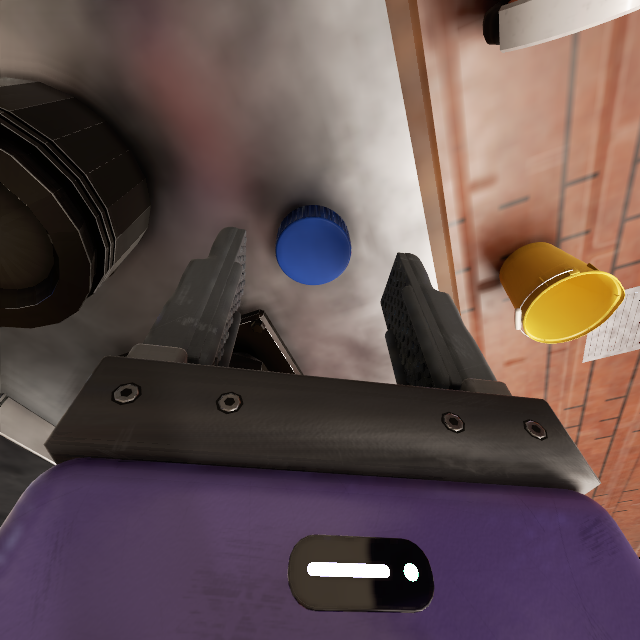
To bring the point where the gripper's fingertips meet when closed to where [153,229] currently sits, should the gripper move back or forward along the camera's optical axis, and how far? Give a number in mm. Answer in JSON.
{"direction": "forward", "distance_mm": 21}

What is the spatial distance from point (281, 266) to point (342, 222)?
1.49 inches

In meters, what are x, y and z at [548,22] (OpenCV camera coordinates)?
(0.392, -0.510, 0.574)

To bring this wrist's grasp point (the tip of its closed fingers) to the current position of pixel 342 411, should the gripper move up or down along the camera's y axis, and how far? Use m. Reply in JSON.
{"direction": "down", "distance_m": 0.041}

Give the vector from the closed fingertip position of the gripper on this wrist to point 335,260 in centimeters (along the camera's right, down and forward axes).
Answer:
(0.8, -0.7, 1.7)

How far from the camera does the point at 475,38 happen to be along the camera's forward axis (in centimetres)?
82.3

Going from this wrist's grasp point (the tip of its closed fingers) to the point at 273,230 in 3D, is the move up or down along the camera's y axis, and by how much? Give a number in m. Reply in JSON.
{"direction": "up", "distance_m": 0.023}

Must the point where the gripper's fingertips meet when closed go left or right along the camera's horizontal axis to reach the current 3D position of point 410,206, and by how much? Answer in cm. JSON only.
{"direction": "right", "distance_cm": 4.6}

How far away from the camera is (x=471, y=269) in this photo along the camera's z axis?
1.240 m

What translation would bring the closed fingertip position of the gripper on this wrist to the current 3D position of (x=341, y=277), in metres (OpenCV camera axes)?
(0.013, -0.001, 0.042)

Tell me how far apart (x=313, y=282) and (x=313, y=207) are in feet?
0.123

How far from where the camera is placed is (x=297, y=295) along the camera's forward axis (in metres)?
0.201

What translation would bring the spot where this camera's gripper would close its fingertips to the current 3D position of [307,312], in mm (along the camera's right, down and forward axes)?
(-7, 19, 57)

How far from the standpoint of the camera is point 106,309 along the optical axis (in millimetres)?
204

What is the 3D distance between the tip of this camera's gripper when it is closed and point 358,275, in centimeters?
4.7

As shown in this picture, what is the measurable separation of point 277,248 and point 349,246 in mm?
35

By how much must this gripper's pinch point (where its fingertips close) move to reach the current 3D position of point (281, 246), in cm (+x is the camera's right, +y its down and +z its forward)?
(-1.8, -1.2, 1.1)

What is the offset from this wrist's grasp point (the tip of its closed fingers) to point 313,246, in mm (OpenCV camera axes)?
(-3, -12, 12)

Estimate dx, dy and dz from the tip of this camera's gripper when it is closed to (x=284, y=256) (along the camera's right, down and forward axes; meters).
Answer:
(-0.017, -0.008, 0.015)

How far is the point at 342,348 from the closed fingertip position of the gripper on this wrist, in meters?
0.090
